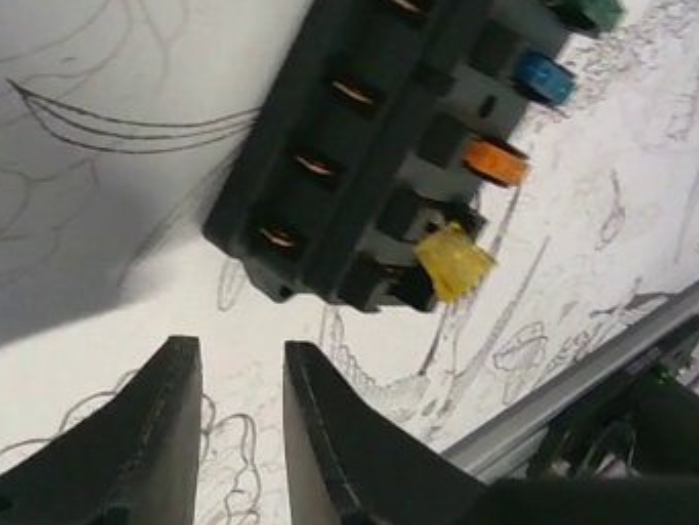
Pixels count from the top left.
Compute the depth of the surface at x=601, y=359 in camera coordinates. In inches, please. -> ~18.5 inches
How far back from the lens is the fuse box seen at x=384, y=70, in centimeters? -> ~14.6 centimeters
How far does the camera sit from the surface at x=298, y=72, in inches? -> ~5.8 inches
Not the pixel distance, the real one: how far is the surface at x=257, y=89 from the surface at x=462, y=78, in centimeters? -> ~3.7 centimeters
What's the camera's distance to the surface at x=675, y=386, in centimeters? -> ~52.1 centimeters
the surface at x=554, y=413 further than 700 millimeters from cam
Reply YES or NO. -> NO
